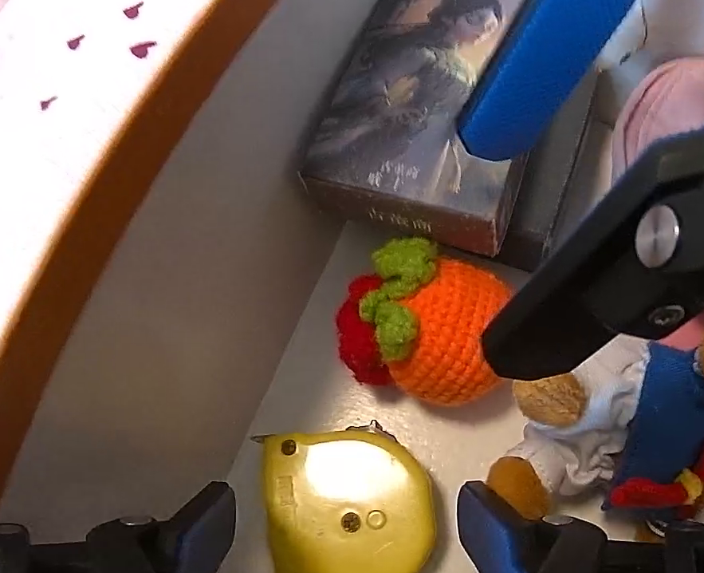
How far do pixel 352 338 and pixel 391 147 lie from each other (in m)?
0.06

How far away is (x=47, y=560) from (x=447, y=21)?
187mm

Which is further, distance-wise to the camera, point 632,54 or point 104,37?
point 104,37

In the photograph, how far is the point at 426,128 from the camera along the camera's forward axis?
16.9cm

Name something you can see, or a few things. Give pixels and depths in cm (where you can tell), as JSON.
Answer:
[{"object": "crocheted orange fruit", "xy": [445, 331], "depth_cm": 15.8}, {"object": "dark-covered book", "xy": [417, 132], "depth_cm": 17.0}, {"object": "orange-rimmed cardboard box", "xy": [154, 171]}, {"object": "yellow tape measure", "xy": [349, 523], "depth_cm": 15.4}]

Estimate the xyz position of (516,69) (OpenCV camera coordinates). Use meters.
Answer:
(0.039, -0.053, 0.133)

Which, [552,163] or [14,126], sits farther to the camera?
[14,126]

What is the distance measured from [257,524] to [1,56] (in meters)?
0.36

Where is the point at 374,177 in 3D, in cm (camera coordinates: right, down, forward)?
(0.6, -3.1, 16.8)

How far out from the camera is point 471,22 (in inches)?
7.15

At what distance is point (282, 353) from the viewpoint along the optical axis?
0.20 meters

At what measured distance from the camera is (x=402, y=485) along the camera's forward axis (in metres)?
0.15

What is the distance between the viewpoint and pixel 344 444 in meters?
0.16

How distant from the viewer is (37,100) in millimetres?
260

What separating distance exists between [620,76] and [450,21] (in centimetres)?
6.2

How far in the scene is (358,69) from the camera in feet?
0.60

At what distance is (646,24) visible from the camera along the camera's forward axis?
0.17 meters

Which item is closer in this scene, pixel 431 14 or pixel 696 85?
pixel 696 85
